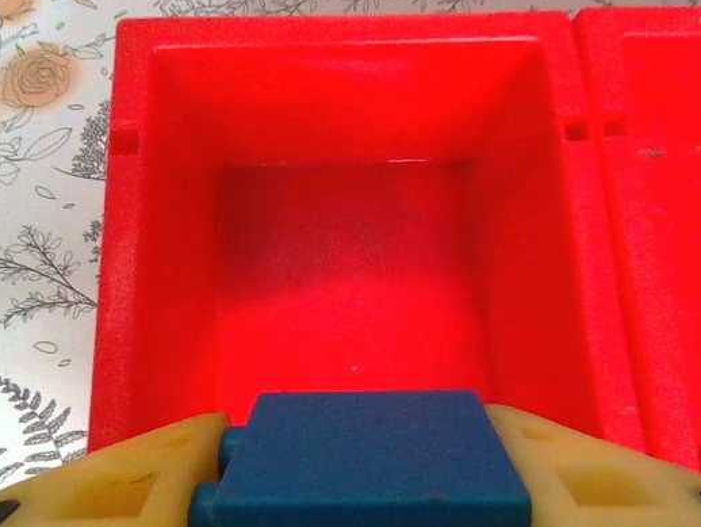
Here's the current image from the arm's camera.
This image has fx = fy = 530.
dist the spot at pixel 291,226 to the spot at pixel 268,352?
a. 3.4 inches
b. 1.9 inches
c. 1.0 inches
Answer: b
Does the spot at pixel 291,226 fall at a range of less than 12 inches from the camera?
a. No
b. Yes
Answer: b
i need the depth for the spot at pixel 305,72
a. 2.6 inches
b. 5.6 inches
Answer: b
